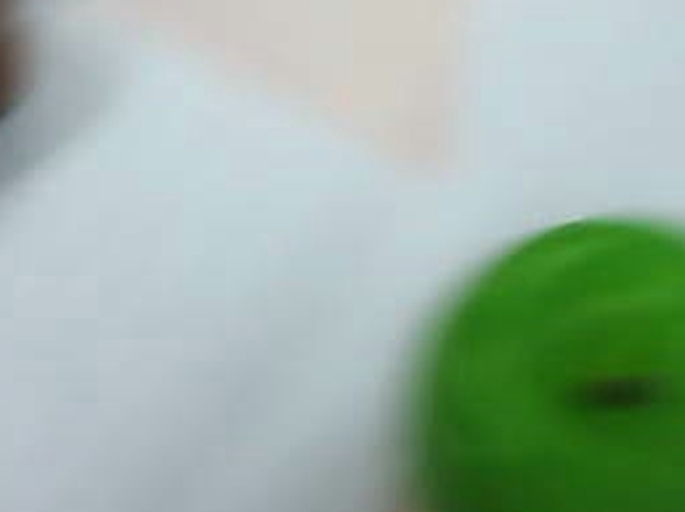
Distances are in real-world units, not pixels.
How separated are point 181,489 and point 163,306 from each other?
1.94 inches

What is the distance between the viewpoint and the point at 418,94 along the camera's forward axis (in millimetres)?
327

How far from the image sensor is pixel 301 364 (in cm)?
29.8

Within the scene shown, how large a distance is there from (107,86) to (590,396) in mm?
202

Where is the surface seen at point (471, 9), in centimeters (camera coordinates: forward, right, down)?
(33.7, 3.6, -7.0)

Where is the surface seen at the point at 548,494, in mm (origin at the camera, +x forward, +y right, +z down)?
(198, 33, 39)

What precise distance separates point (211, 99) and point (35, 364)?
3.43 inches

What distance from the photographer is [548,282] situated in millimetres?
214

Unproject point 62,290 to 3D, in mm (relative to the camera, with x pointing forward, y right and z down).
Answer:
(324, -73, 9)

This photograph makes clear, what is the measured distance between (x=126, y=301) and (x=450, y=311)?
0.395 feet

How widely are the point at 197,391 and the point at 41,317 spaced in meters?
0.051

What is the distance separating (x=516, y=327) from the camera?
0.211m

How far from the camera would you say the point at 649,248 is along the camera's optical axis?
214 mm

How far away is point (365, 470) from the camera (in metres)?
0.281

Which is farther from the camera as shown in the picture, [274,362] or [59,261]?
[59,261]

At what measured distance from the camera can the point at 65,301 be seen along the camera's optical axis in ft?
1.059

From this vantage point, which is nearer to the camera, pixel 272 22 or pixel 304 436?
pixel 304 436

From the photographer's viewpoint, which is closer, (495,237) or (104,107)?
(495,237)

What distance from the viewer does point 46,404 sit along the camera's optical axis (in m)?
0.309

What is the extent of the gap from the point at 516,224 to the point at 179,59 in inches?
4.59

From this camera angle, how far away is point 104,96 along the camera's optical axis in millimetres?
353
